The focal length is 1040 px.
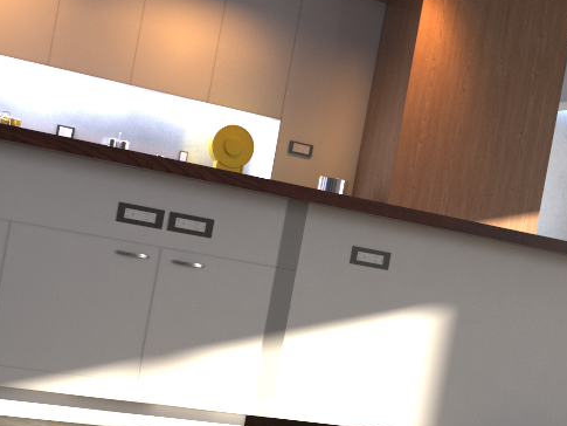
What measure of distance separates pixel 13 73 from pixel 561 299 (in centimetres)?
364

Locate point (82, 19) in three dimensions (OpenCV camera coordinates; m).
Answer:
(-1.18, -1.13, 6.18)

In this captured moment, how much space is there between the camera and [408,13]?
6467mm

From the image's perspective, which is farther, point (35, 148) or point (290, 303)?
point (290, 303)

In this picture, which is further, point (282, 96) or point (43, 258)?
point (282, 96)

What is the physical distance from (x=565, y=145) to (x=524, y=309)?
14047mm

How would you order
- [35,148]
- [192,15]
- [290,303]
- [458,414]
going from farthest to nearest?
[192,15] > [458,414] > [290,303] > [35,148]

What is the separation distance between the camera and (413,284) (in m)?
3.99

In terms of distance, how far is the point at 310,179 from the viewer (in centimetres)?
668

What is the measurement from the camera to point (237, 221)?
12.3 ft

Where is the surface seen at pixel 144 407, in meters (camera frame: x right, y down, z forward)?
(-0.50, 0.70, 3.70)

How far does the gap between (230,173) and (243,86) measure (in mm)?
2983

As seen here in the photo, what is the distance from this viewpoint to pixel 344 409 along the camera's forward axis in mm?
3902

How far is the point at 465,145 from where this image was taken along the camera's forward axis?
6423 millimetres

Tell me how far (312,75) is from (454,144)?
102 cm

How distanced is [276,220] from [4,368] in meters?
1.08

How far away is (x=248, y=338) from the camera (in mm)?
3765

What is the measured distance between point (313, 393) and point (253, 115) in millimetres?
3062

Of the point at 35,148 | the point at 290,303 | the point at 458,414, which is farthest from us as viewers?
the point at 458,414

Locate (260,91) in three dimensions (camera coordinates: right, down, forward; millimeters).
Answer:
(-146, -756, 6549)

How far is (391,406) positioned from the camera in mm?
3967

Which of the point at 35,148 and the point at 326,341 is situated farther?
the point at 326,341

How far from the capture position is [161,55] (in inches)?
249
